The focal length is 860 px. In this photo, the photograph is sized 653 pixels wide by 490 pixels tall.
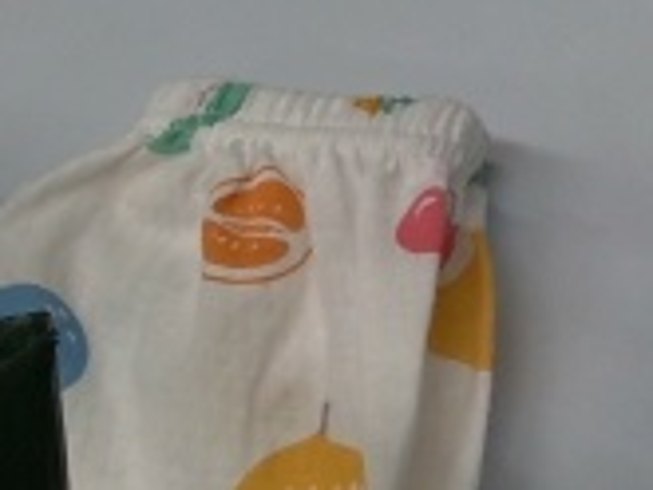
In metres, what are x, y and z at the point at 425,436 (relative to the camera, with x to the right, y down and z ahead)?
(0.019, 0.036, 0.159)

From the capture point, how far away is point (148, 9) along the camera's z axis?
0.990ft

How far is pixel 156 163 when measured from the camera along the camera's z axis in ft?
0.649

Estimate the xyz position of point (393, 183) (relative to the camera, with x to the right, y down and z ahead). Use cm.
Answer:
(1.3, -1.2, 16.7)

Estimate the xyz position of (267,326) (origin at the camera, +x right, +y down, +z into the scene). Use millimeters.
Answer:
(-11, 16, 170)

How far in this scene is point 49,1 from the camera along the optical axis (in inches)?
13.10

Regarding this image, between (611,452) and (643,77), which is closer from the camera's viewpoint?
(611,452)

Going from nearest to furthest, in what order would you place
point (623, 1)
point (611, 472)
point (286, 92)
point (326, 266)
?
point (611, 472)
point (326, 266)
point (286, 92)
point (623, 1)

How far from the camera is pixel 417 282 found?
0.155 m

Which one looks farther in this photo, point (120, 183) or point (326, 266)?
point (120, 183)

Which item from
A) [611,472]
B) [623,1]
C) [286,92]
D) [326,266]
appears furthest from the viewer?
[623,1]

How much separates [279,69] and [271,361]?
11.2 cm

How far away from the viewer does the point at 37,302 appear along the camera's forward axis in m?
0.201

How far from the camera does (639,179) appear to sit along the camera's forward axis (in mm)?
181

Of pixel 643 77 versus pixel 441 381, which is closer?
pixel 441 381

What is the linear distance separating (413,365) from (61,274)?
0.092 m

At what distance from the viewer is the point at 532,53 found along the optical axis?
0.713 feet

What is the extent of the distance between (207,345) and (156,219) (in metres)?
0.035

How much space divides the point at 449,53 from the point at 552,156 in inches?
1.99

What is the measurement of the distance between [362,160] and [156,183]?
0.051m

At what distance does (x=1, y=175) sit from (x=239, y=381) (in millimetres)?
136

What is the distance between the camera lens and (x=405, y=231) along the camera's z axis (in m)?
0.161

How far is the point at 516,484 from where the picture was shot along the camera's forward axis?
152 millimetres
